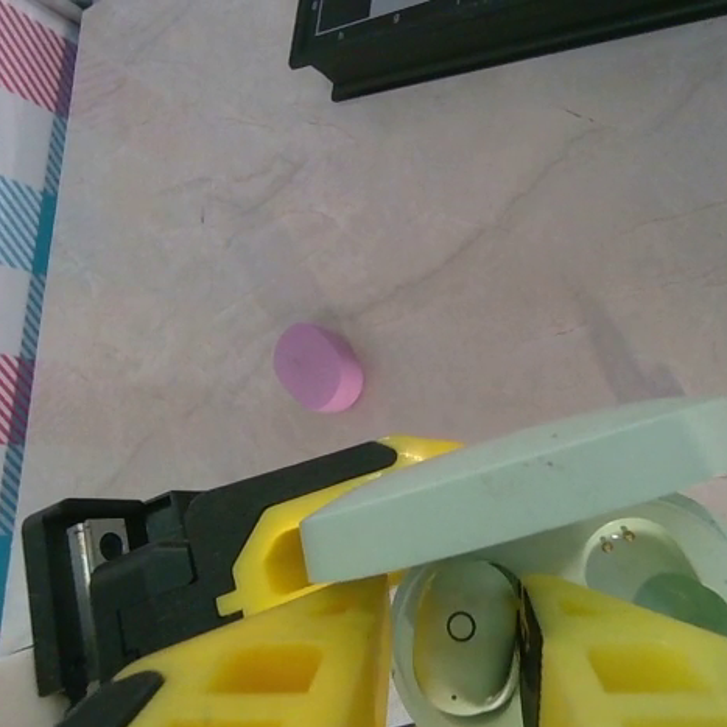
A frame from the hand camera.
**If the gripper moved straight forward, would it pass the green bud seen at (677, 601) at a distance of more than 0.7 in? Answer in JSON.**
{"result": true}

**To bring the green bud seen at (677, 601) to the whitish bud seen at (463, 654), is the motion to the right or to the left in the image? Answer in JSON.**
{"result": "left"}

